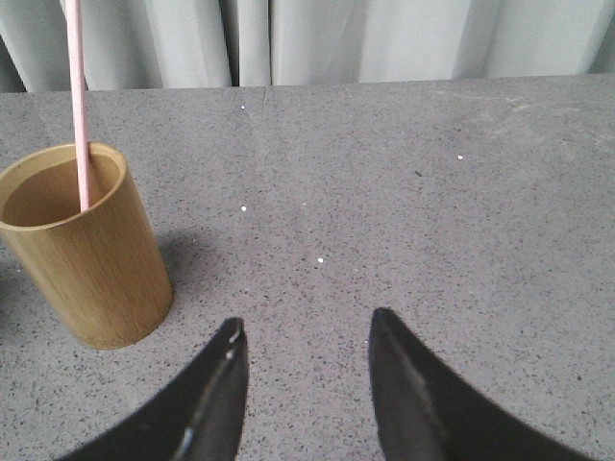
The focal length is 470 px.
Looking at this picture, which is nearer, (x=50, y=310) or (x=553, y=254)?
(x=50, y=310)

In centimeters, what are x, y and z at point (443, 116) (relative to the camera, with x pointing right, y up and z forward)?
(16.3, 12.0, 55.6)

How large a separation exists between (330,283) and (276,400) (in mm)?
104

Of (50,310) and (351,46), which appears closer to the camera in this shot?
(50,310)

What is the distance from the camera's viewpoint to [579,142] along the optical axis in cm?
51.3

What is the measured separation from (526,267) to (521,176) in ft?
0.403

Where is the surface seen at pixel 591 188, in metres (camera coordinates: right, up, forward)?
(0.276, 0.030, 0.459)

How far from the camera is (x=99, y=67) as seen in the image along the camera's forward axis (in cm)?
60.6

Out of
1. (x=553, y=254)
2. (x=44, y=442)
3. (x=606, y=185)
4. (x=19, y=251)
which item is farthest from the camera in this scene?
(x=606, y=185)

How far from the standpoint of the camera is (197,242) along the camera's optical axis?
0.422 metres

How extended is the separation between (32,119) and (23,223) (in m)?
0.336

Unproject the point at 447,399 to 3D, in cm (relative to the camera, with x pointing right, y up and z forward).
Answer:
(2.2, -2.8, 7.4)

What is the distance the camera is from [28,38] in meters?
0.592

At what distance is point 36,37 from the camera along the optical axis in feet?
1.957

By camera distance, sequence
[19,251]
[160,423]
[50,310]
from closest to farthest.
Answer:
[160,423] → [19,251] → [50,310]

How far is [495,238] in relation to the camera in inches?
16.38

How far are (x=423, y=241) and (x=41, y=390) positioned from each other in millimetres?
313

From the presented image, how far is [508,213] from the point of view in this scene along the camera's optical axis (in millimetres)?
438

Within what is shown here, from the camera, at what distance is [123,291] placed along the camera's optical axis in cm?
31.1

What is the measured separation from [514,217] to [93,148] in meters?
0.354

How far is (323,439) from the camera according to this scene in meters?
0.298

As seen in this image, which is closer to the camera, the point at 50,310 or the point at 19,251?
the point at 19,251

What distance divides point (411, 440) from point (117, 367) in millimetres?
309
